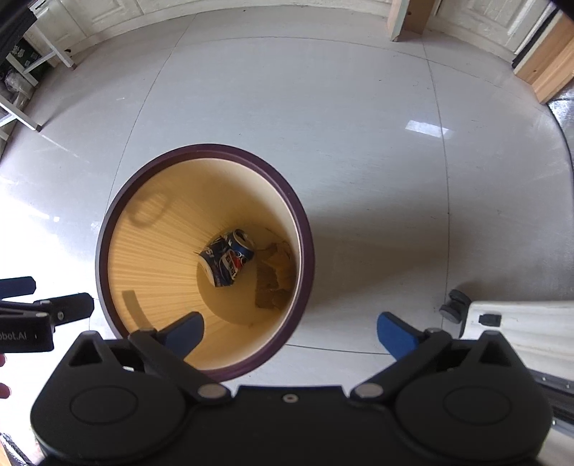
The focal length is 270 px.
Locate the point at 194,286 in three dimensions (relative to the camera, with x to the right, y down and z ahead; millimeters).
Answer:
(-184, 70, 472)

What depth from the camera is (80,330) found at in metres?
0.491

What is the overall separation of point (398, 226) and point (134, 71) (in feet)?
2.944

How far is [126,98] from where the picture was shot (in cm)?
58.8

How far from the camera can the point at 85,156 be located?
56.6 centimetres

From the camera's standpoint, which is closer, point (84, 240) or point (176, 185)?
point (176, 185)

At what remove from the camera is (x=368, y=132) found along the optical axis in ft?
1.726

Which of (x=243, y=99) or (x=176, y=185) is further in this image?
(x=243, y=99)

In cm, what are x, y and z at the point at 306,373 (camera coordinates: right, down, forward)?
(2.4, 23.2, 46.0)

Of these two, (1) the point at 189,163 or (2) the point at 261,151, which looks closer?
(1) the point at 189,163

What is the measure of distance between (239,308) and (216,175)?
26.4 centimetres

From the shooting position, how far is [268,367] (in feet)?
1.523

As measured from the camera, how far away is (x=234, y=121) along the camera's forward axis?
0.546m

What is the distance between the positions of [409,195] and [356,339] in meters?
0.302

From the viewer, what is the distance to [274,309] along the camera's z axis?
0.462 m

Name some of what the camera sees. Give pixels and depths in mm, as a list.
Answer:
- bin [107, 229]: 255 mm
- crushed can [226, 258]: 466 mm

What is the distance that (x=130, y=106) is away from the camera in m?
0.581

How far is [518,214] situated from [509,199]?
4.6cm
